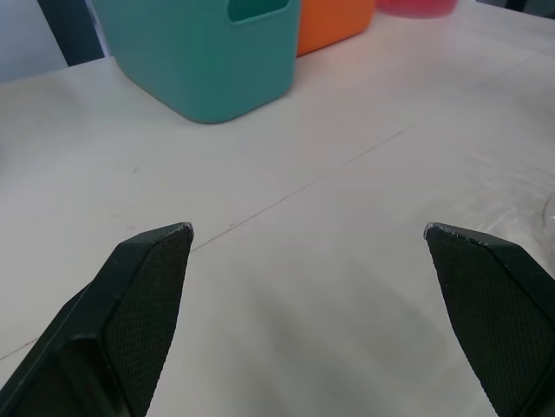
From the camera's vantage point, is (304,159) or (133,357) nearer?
(133,357)

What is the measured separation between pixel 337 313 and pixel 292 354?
0.039 metres

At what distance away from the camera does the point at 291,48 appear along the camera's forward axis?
0.374 meters

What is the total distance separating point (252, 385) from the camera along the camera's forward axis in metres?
0.164

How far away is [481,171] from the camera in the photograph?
30.8 cm

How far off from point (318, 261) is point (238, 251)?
0.056 m

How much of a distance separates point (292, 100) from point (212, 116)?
0.101m

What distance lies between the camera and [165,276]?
0.079 meters

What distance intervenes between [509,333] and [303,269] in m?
0.169

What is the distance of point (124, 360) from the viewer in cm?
6.0

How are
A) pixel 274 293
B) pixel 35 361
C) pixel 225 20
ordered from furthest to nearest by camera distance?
pixel 225 20 > pixel 274 293 > pixel 35 361

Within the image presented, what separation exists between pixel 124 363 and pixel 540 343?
0.073 meters

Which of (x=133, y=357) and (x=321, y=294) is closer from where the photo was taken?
(x=133, y=357)

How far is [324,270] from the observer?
231 millimetres

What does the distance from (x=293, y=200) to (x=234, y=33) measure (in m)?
0.160

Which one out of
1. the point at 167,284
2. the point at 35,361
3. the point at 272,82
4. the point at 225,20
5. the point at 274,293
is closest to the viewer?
the point at 35,361

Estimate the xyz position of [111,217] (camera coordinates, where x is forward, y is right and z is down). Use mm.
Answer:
(268, -132, 8)

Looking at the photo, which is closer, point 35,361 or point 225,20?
point 35,361

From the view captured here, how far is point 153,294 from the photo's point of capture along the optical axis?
72 millimetres

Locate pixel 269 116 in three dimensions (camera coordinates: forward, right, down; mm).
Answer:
(378, -11, -100)

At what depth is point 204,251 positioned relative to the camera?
0.242 meters

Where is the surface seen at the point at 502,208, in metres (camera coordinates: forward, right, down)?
(0.274, 0.181, 0.001)

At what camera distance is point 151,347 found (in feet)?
0.230
